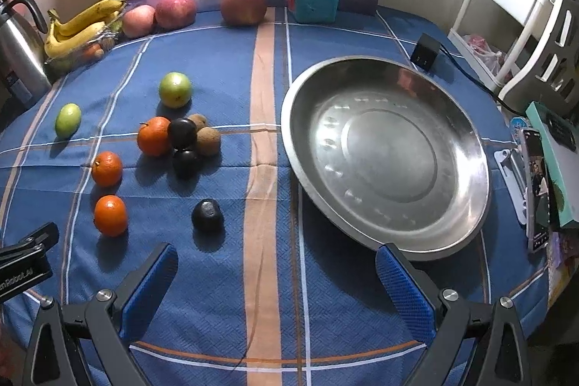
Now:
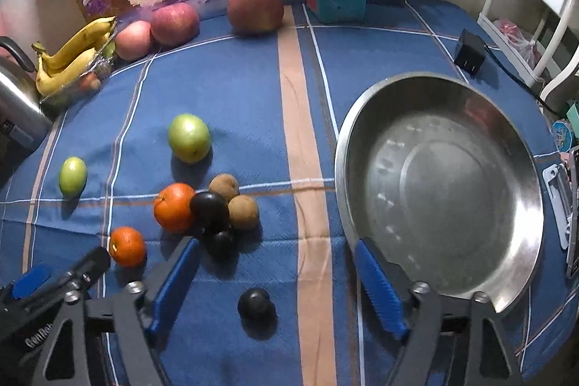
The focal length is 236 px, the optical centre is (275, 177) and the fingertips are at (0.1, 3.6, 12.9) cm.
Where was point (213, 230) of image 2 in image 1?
[182, 149]
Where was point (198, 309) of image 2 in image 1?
[157, 222]
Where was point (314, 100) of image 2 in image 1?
[277, 72]
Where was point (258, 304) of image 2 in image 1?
[208, 209]
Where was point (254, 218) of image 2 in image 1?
[216, 143]
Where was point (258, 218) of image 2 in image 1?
[220, 147]
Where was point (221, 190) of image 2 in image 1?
[193, 122]
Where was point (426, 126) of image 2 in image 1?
[372, 98]
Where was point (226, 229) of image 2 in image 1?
[192, 150]
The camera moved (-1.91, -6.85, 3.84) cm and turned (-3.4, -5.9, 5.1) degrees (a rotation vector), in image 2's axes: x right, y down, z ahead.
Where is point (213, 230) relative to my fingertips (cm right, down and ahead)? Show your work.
Same point in image 1: (182, 149)
Lens distortion: small
Corrected for the turn = (182, 149) rotated by (3.4, 5.9, -5.1) degrees = (206, 143)
Parallax in y = 143 - 230 = -87 px
Pixels from centre = 143 - 177 = -34 px
Depth = (focal length * move down - pixels from centre * move ahead) / parallax = (236 * (-6.85) - (-34) * 3.84) / (-87) = (-1616.6 - (-130.56)) / (-87) = -1486.04 / (-87) = 17.1 cm
Right of the camera ≈ -4.7 cm
Down from the camera ≈ 4.0 cm
From the fingertips = (right, down, depth) - fingertips = (-4.7, 4.0, 17.1) - (0.1, 3.6, 12.9) = (-4.8, 0.4, 4.2) cm
Between the fingers? no
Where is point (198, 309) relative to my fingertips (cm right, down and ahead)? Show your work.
Same point in image 1: (157, 222)
Lens distortion: too large to triangulate
Depth ≈ 16.0 cm
Right of the camera ≈ -6.1 cm
Down from the camera ≈ 10.5 cm
From the fingertips = (right, down, depth) - fingertips = (-6.1, 10.5, 16.0) - (0.1, 3.6, 12.9) = (-6.2, 6.9, 3.1) cm
Between the fingers? no
